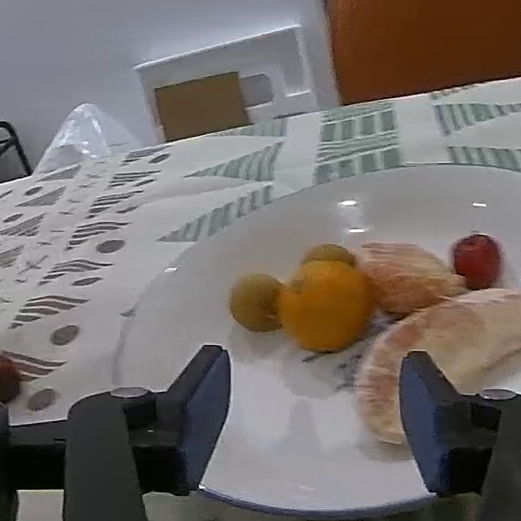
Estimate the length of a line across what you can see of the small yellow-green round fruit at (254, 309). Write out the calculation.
Physical span: about 2.6 cm
Edge pixels: (254, 331), (255, 273)
Span in the image = sqrt((255 - 254)^2 + (331 - 273)^2) = 58 px
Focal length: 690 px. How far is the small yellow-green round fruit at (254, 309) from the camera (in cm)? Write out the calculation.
Depth = focal length * physical span / span in the image = 690 * 2.6 / 58 = 30.9 cm
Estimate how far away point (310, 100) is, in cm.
178.7
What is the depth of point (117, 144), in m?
1.745
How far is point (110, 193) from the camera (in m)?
0.518
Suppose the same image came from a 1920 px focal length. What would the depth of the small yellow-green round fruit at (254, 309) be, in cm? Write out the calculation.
Depth = focal length * physical span / span in the image = 1920 * 2.6 / 58 = 86.1 cm
